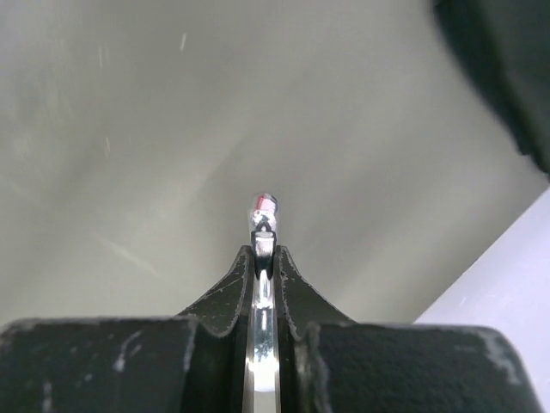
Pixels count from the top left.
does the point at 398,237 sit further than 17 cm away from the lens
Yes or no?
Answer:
yes
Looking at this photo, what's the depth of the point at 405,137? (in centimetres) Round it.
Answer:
29 cm
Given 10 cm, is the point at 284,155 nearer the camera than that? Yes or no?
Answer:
no
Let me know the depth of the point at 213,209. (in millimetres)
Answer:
265 mm
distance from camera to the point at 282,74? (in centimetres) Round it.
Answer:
24 cm
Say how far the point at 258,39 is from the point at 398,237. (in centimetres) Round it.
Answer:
21 cm
